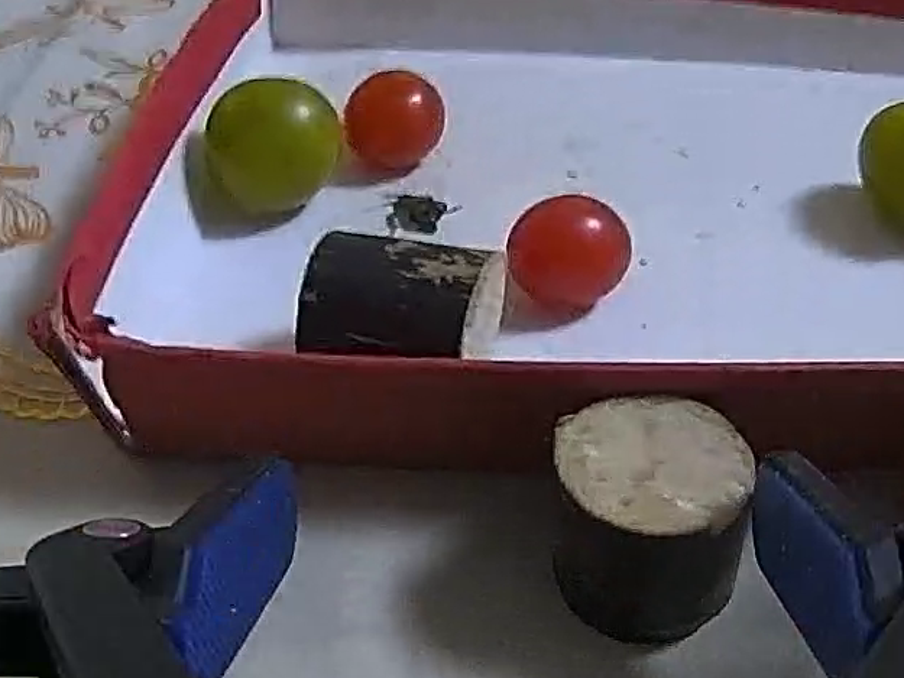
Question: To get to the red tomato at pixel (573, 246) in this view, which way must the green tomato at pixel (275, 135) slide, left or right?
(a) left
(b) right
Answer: b

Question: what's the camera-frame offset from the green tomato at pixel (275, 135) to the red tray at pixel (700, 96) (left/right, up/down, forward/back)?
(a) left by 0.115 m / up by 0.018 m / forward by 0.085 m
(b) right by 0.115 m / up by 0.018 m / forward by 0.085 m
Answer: b

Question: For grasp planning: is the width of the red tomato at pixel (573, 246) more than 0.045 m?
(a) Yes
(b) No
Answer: b

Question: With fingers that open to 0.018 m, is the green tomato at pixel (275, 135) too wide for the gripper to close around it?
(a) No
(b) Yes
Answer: b

